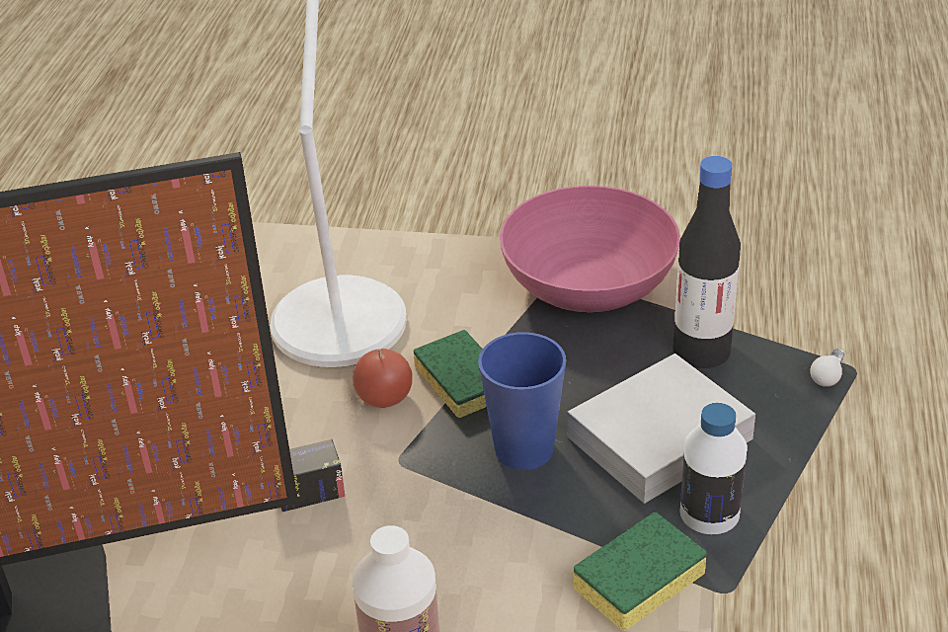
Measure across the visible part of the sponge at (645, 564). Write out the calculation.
True size ≈ 10.5 cm
Opposite edges: (591, 604), (685, 536)
Size in pixels = sqrt((685 - 591)^2 + (604 - 536)^2) = 116 px
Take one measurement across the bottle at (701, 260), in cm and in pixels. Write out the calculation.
True size ≈ 5.9 cm
Opposite edges: (678, 259), (738, 264)
Size in pixels = sqrt((738 - 678)^2 + (264 - 259)^2) = 60 px
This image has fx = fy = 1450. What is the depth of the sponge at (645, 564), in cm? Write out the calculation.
Distance from the camera = focal length * true size / size in pixels = 1450 * 10.5 / 116 = 131.2 cm
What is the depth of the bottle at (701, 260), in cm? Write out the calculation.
Distance from the camera = focal length * true size / size in pixels = 1450 * 5.9 / 60 = 142.6 cm
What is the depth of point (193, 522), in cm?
123.8
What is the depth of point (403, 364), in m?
1.45
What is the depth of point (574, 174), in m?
3.16
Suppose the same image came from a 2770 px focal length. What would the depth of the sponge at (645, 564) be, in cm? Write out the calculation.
Distance from the camera = focal length * true size / size in pixels = 2770 * 10.5 / 116 = 250.7 cm
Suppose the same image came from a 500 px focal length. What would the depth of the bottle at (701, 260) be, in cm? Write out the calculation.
Distance from the camera = focal length * true size / size in pixels = 500 * 5.9 / 60 = 49.2 cm
